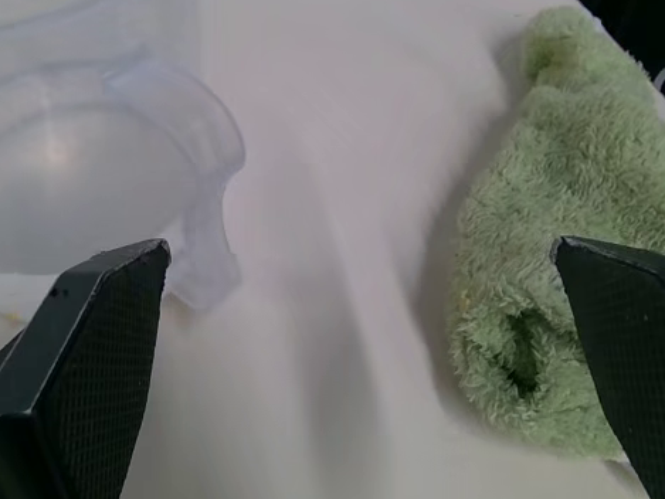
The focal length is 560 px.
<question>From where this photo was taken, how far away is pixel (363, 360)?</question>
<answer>17.3 cm</answer>
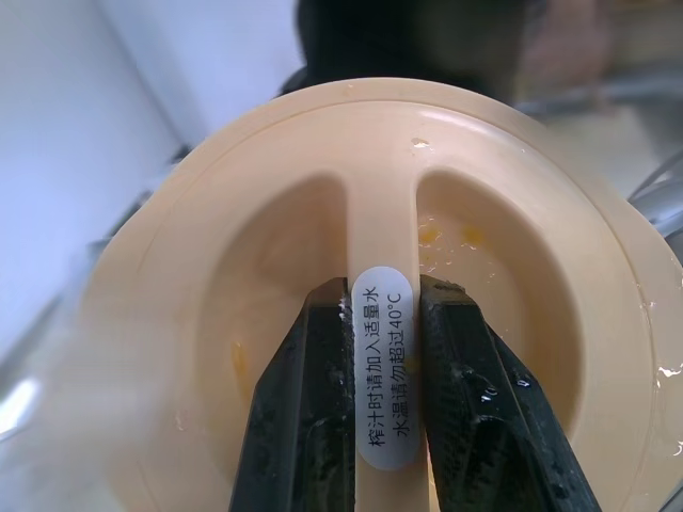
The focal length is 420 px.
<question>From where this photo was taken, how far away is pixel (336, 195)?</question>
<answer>10.3 cm</answer>
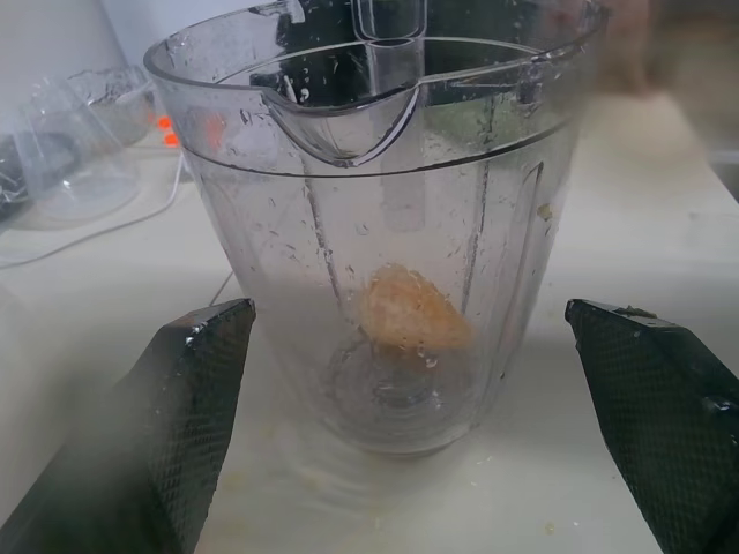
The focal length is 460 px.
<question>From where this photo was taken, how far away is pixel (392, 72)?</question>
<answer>18.8 cm</answer>
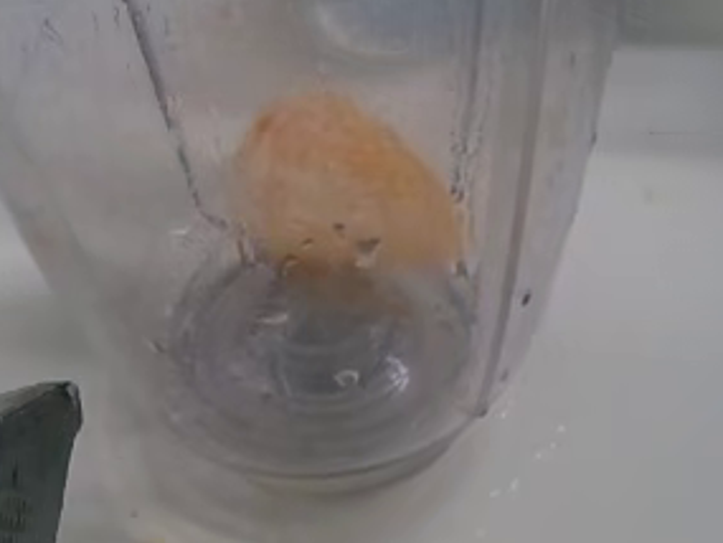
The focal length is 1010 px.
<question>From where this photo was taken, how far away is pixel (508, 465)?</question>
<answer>22.5 cm</answer>
